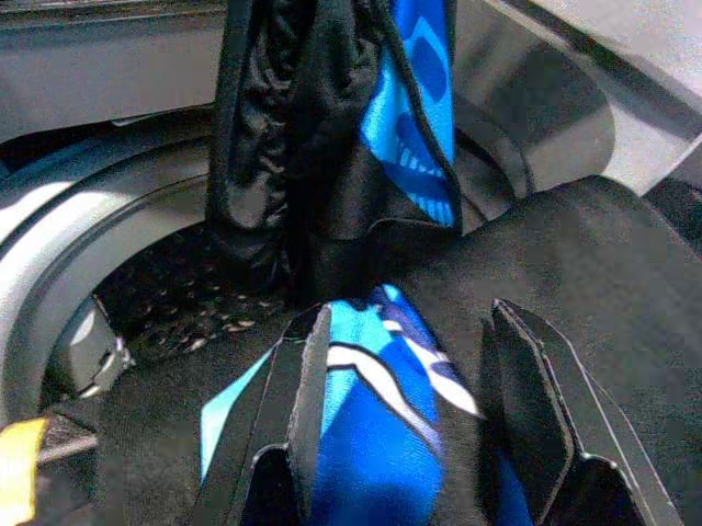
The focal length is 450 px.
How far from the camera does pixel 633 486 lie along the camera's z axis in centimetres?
6.1

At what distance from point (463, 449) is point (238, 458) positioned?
6.1 cm

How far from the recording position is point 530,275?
0.461 ft

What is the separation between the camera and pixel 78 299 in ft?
1.30

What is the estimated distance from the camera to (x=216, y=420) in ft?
0.35

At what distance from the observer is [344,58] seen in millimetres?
185

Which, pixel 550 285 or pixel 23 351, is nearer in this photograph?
pixel 550 285

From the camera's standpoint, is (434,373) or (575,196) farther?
(575,196)

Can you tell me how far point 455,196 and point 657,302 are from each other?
0.14 meters

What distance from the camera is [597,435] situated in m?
0.07

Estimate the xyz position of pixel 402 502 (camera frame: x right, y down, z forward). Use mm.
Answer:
(10, 51, 93)

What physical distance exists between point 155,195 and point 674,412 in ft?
1.38

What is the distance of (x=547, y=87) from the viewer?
0.958ft

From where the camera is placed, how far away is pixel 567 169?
267mm

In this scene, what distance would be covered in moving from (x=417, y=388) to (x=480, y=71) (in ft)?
0.99

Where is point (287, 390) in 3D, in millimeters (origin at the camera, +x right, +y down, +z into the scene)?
(-12, 23, 77)

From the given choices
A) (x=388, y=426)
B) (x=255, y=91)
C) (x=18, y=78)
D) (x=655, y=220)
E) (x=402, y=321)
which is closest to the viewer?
(x=388, y=426)

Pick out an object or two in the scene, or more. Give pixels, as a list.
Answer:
- perforated drum (166, 297)
